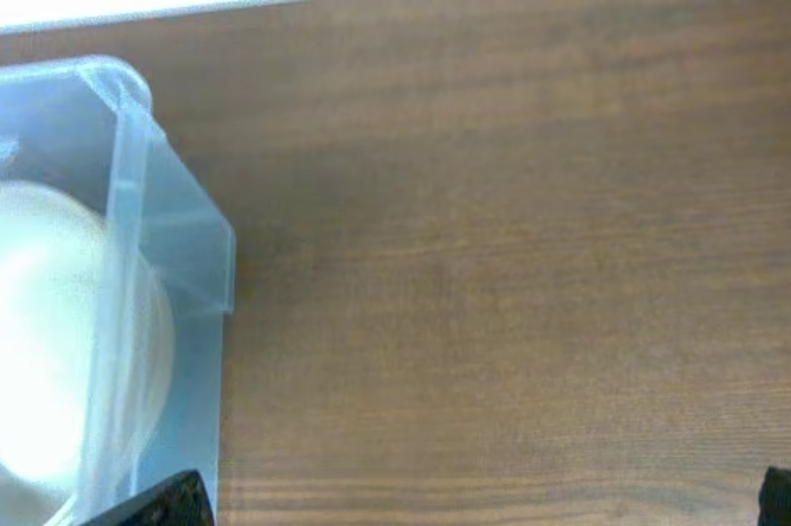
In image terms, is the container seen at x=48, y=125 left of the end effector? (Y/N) Y.
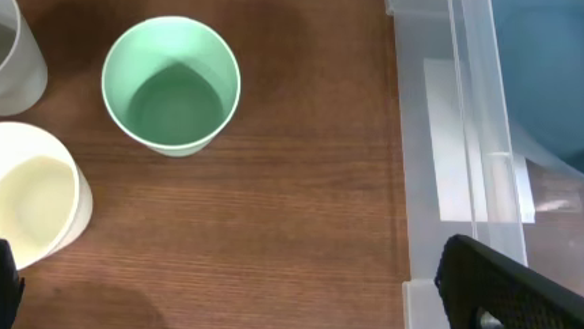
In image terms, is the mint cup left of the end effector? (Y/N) Y.
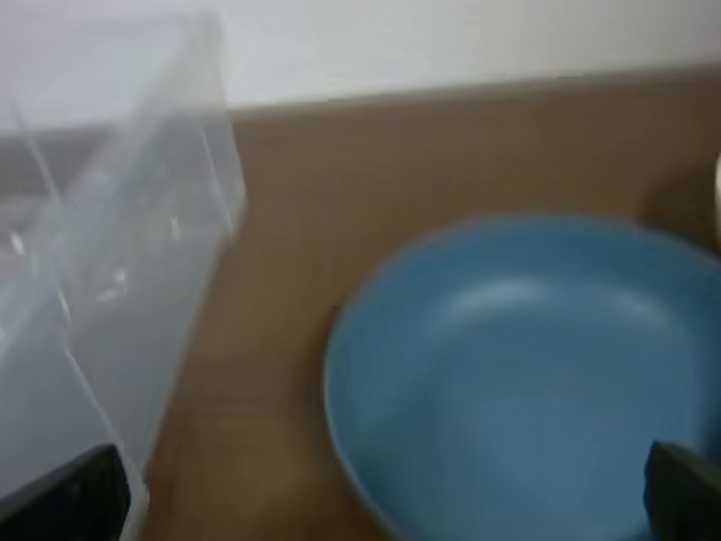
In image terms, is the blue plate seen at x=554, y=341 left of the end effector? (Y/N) N.
